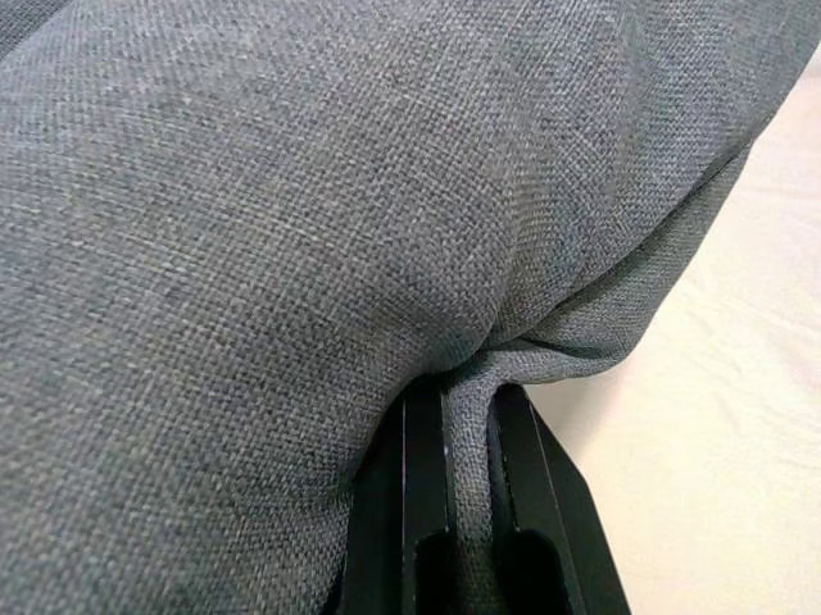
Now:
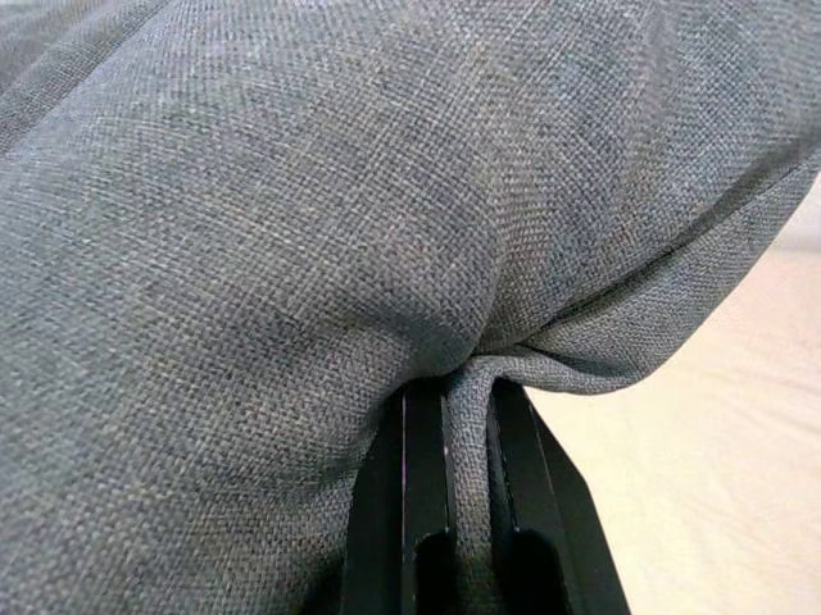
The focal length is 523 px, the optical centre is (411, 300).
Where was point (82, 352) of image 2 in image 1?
moved
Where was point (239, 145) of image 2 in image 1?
moved
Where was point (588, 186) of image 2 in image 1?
moved
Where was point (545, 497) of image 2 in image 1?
on the gripper
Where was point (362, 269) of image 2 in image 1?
moved
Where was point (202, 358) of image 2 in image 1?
moved
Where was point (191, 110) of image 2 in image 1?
moved
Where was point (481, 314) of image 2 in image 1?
moved
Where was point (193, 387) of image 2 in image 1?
moved
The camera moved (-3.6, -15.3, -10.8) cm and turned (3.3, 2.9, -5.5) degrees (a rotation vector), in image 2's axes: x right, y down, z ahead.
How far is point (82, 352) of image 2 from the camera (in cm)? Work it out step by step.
In image 1: it moved, so can't triangulate
Depth ≈ 6.1 cm
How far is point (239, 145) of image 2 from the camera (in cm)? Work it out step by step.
In image 1: it moved, so can't triangulate
Depth ≈ 6.6 cm
